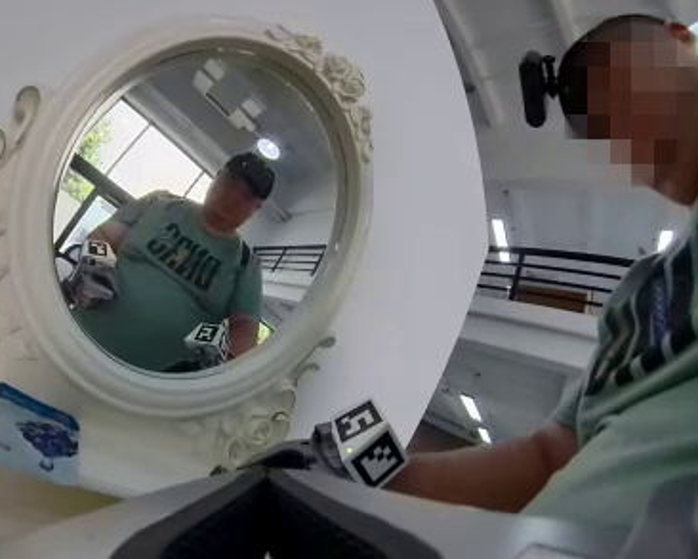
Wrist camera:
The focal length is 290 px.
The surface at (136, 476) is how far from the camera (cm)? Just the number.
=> 22.7
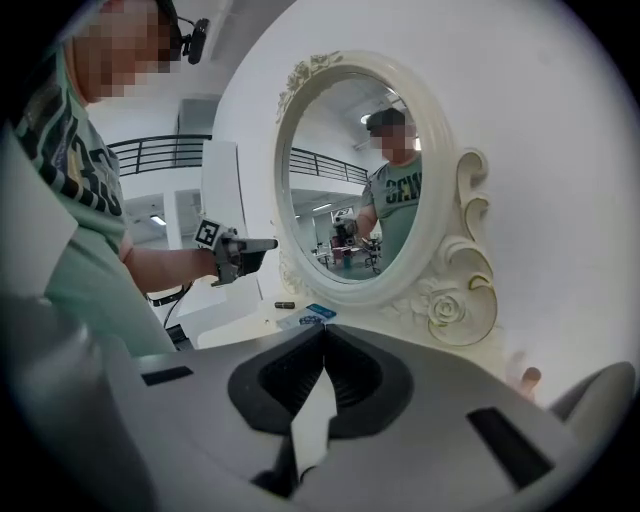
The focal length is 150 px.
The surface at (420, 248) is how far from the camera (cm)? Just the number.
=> 21.2
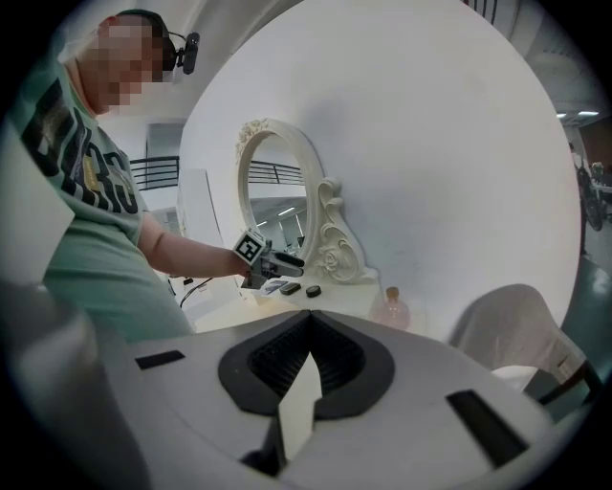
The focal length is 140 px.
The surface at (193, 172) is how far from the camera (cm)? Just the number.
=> 110.8
